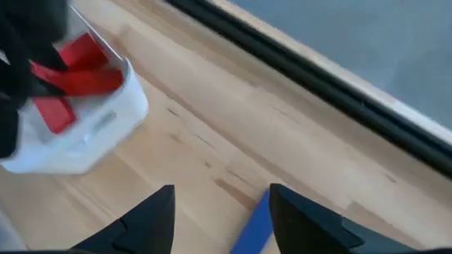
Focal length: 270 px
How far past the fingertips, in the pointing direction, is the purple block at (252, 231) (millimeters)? 113 mm
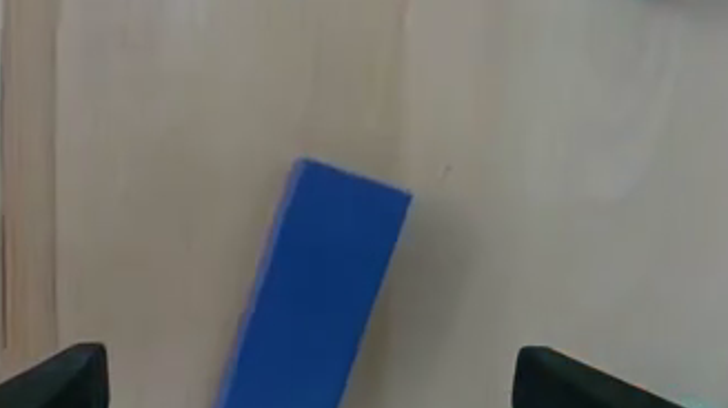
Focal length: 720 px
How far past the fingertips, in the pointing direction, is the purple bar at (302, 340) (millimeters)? 42 mm
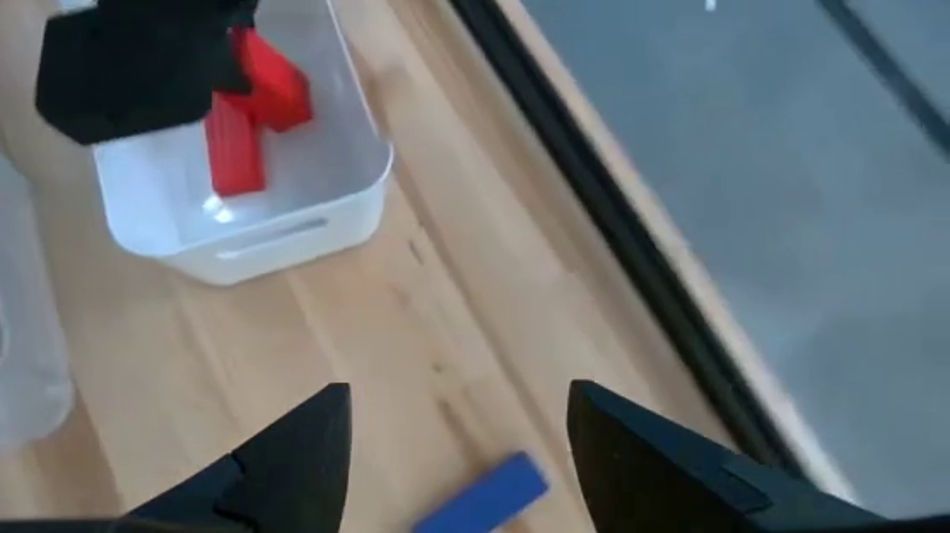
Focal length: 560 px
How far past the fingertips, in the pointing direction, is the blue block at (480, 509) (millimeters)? 143 mm
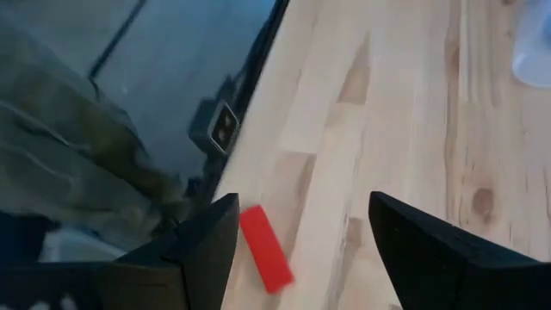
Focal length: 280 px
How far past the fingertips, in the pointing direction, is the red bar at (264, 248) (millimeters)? 112 mm
